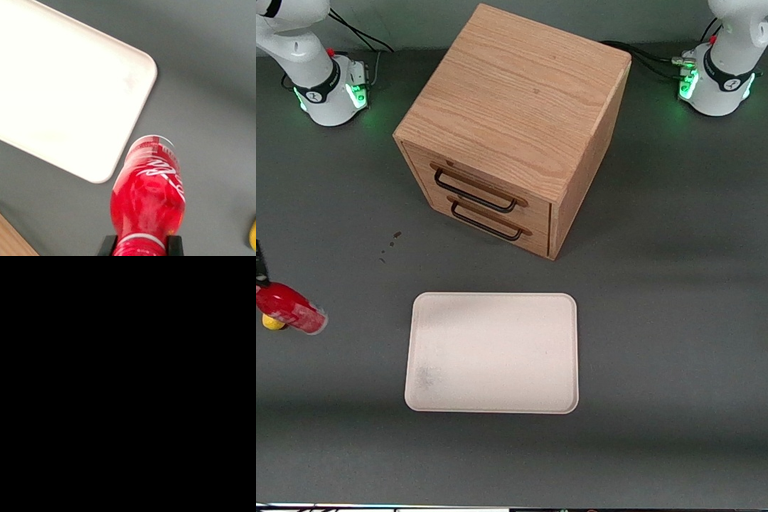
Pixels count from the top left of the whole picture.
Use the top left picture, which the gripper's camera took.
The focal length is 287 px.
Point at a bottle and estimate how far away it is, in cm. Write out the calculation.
Pixel: (147, 212)
Edges: (112, 222), (180, 223)
Apparent size = sqrt((180 - 112)**2 + (223 - 222)**2) = 68 px
Physical size ~ 4.0 cm
Distance = focal length * physical size / apparent size = 287 * 4.0 / 68 = 16.9 cm
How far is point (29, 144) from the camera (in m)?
0.568
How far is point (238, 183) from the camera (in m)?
0.573
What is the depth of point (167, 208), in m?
0.163
